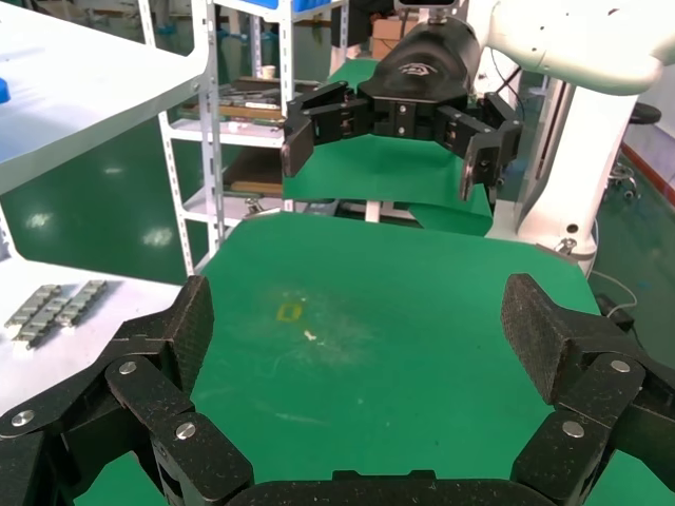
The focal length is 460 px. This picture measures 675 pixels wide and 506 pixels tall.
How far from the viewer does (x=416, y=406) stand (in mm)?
522

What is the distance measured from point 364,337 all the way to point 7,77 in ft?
1.700

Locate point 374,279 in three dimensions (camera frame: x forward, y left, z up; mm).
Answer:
(718, -58, -42)

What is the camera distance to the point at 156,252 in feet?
7.443

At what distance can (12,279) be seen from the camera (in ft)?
2.828

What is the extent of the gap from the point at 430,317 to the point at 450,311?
0.118ft

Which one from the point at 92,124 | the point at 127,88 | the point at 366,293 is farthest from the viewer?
the point at 366,293

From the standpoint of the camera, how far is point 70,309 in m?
0.779

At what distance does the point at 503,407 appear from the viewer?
0.531 meters

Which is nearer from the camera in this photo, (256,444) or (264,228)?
(256,444)

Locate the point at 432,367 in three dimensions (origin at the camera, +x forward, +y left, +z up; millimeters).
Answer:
(574, -119, -143)

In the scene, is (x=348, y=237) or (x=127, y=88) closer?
(x=127, y=88)

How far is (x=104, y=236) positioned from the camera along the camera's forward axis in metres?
2.351

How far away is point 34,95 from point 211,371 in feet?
1.162

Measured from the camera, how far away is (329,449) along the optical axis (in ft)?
1.528

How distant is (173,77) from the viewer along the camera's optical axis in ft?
1.790

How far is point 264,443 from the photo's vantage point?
0.463m

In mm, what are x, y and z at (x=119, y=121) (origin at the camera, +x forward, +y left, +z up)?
(414, 199, 120)

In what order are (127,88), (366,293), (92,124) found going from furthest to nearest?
(366,293) → (127,88) → (92,124)

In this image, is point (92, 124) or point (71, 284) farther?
point (71, 284)

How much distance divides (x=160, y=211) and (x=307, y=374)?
2321 mm

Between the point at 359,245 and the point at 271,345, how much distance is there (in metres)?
0.281

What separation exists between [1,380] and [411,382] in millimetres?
594
